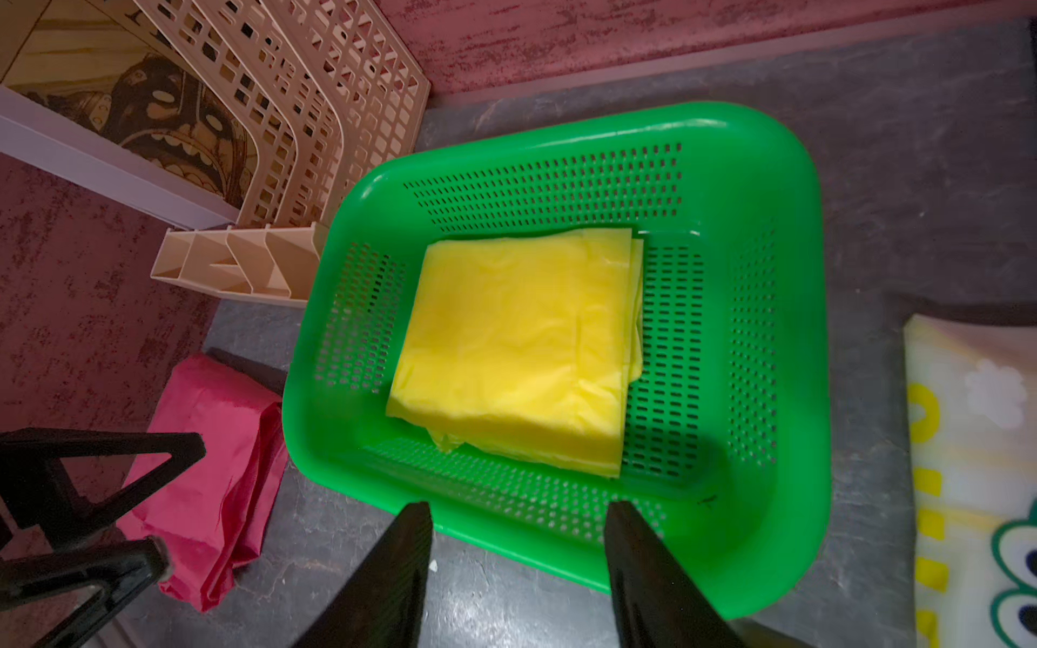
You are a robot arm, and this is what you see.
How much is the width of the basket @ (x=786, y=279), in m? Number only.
0.269

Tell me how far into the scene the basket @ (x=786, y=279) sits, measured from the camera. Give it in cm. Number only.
18.7

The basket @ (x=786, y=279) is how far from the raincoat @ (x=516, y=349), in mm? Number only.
193

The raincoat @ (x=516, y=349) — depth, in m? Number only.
0.316

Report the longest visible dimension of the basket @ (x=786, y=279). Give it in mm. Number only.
383

